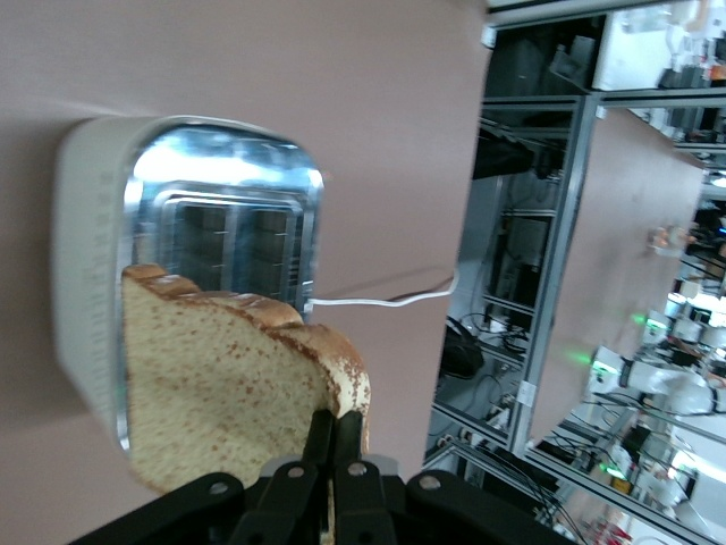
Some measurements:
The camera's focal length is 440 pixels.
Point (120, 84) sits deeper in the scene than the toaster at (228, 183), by 4 inches.
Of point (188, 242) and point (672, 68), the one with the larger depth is point (672, 68).
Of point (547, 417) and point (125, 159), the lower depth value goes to point (125, 159).
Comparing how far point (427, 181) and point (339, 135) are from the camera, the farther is point (427, 181).
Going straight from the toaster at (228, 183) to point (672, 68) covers 79 inches.
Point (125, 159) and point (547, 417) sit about 67 inches from each other.
